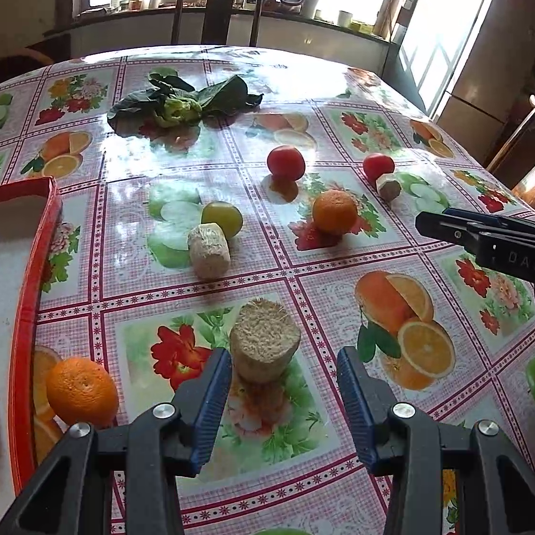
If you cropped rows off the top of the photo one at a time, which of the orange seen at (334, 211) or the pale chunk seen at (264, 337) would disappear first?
the orange
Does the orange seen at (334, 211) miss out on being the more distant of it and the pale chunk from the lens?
no
